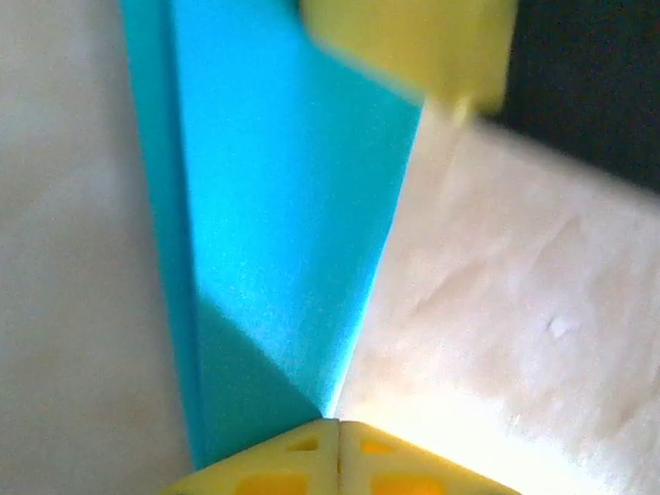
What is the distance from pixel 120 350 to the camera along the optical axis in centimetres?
6.9

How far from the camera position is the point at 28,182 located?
6.0 cm

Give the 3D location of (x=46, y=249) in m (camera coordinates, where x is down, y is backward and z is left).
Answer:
(0.000, -0.062, 0.036)

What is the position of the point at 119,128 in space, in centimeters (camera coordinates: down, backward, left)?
(-1.6, -6.4, 2.7)

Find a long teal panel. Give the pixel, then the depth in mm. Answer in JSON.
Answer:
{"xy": [282, 193], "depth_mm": 77}

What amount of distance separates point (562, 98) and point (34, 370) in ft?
0.23

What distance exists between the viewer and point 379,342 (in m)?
0.10

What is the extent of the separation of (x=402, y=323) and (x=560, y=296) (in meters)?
0.05

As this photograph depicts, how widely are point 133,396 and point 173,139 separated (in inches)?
1.50

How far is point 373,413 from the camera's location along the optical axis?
99 mm

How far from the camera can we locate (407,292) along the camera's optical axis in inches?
3.82

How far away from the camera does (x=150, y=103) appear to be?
0.213 ft

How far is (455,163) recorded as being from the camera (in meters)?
0.10

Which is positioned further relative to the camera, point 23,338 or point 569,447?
point 569,447

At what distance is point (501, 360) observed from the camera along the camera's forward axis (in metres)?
0.12

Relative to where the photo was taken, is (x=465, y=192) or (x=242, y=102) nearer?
(x=242, y=102)

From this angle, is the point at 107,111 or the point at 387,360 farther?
the point at 387,360

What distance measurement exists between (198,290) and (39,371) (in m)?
0.02
